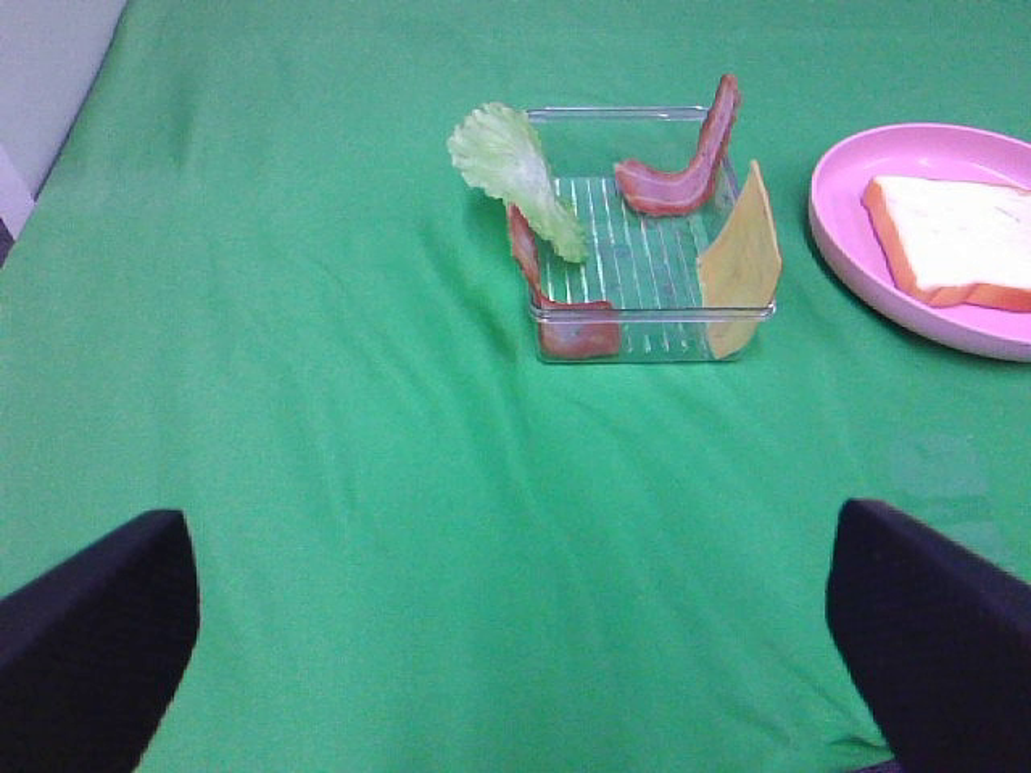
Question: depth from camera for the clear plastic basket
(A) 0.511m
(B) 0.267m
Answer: A

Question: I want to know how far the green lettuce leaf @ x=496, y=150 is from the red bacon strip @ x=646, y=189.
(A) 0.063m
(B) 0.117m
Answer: B

